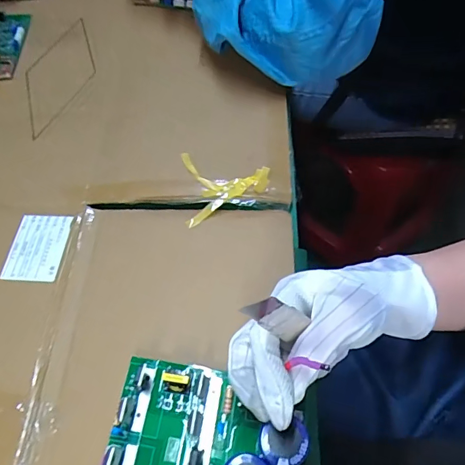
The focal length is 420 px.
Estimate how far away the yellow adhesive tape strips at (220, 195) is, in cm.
41.0
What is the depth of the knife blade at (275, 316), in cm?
23.3
